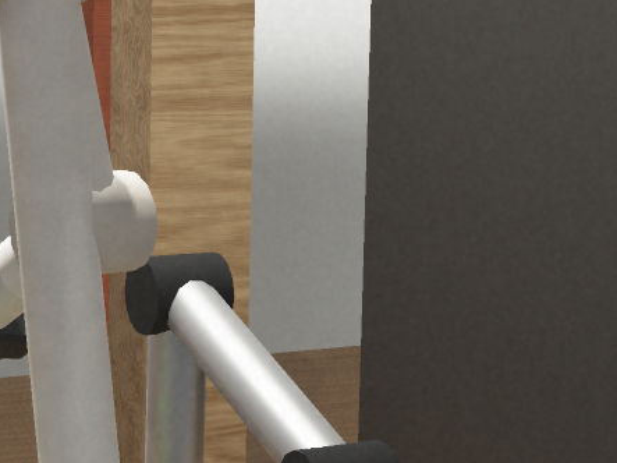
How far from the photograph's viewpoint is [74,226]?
4.171 ft

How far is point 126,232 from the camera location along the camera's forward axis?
1301mm

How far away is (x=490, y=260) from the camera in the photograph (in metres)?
1.797

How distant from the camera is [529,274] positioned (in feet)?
5.726

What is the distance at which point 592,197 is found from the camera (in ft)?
5.450

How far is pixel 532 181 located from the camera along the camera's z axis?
1735 millimetres
